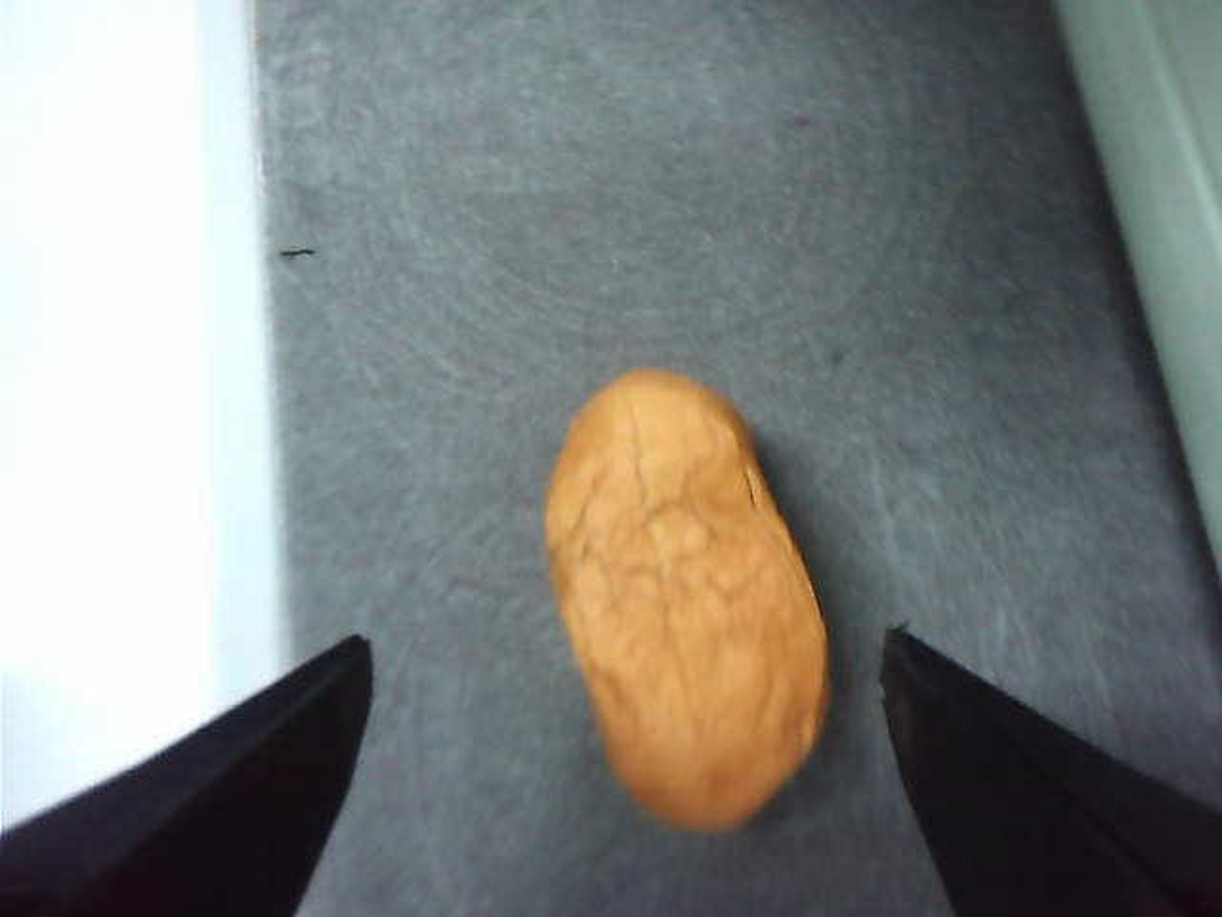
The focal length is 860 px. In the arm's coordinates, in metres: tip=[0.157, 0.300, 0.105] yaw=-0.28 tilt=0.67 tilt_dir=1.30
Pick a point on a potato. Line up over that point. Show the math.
Potato: pixel (684, 593)
Where the gripper would land: (630, 673)
Error right in the picture ≈ 0.009 m
Error up in the picture ≈ 0.014 m
Picture right, in the arm's axes = (cos(yaw), sin(yaw)) = (cos(-0.28), sin(-0.28)) = (0.961, -0.276)
Picture up, in the arm's axes = (-sin(yaw), cos(yaw)) = (0.276, 0.961)
Move = error right * picture right + error up * picture up = 0.009 * (0.961, -0.276) + 0.014 * (0.276, 0.961) = (0.013, 0.011) m
Goal = tip + move = (0.157, 0.300) + (0.013, 0.011) = (0.170, 0.311) m
Distance to move = sqrt(0.013^2 + 0.011^2) = 0.017 m
Lined up before moving (within 0.02 m)? 0.017 < 0.02, so yes
